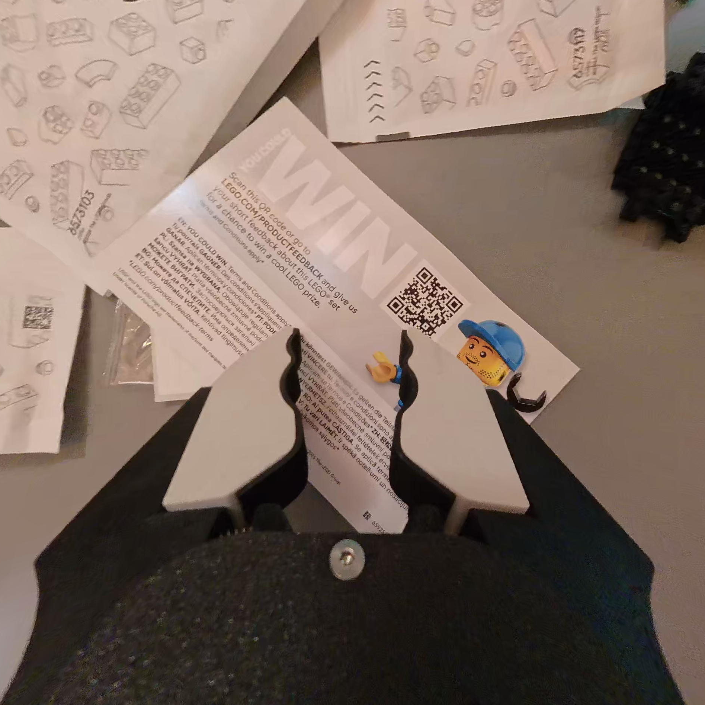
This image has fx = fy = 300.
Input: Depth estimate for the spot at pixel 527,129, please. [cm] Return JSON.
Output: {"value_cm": 15.6}
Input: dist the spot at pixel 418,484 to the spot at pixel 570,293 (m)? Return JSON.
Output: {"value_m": 0.135}
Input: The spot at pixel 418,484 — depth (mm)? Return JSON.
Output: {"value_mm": 68}
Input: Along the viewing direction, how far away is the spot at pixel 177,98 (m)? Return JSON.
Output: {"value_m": 0.137}
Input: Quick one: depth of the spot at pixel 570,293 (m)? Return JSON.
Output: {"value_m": 0.147}
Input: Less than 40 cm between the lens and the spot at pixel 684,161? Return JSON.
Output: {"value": true}
